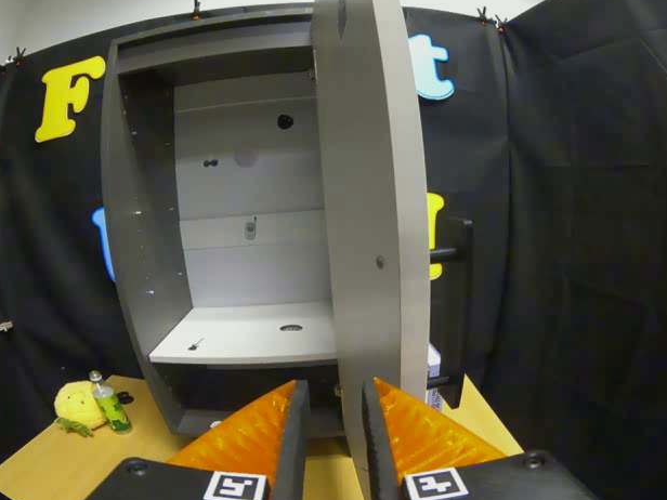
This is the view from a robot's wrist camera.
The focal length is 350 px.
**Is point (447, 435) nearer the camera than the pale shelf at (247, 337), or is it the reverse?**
Point (447, 435)

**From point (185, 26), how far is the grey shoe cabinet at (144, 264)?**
Approximately 46.7cm

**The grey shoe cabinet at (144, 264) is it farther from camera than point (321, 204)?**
Nope

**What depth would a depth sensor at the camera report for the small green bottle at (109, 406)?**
Approximately 60.8cm

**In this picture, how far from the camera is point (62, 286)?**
Approximately 83.2cm

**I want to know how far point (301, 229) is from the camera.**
Approximately 75.9cm

